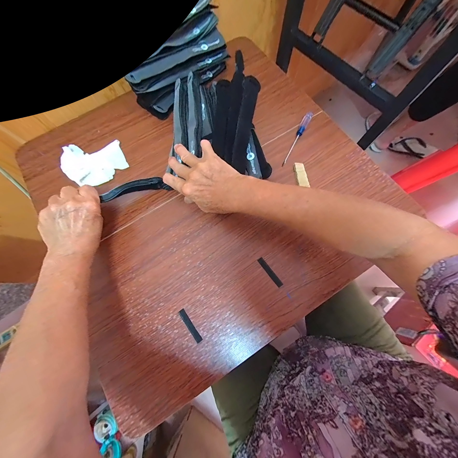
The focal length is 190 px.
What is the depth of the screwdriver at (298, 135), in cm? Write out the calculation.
Edges: (312, 112), (281, 165)
Physical span across the view: about 11.9 cm
Span in pixels = sqrt((312 - 281)^2 + (165 - 112)^2) = 61 px
Depth = focal length * physical span / span in pixels = 190 * 11.9 / 61 = 37.1 cm
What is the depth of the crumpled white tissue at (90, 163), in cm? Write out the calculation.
Edges: (60, 167), (126, 160)
Physical span across the view: about 13.2 cm
Span in pixels = sqrt((126 - 60)^2 + (167 - 160)^2) = 66 px
Depth = focal length * physical span / span in pixels = 190 * 13.2 / 66 = 38.0 cm
